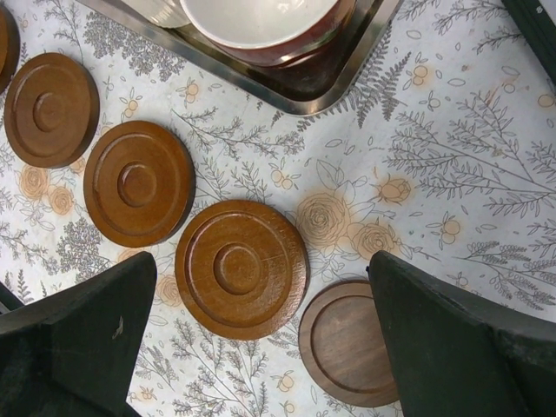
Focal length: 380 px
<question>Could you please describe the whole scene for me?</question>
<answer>Several round brown wooden coasters lie in a curved line on a pale tablecloth printed with grey leaves and peach flowers. A metal tray holding a bowl that is white inside and dark red outside sits at the top. Two dark gripper fingers reach in from the bottom corners.</answer>
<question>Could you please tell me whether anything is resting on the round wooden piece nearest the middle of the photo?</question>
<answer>No, it is empty, with nothing resting on it.</answer>
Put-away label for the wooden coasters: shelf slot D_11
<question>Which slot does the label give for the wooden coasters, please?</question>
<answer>Shelf slot D_11</answer>
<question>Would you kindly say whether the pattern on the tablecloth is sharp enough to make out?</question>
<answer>Yes, the image is clear enough to make out the printed leaves and flowers.</answer>
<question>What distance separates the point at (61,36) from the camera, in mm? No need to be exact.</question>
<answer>356mm.</answer>
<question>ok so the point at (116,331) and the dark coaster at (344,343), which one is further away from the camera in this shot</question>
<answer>The dark coaster at (344,343).</answer>
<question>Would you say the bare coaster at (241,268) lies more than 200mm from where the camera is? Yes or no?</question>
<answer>Yes.</answer>
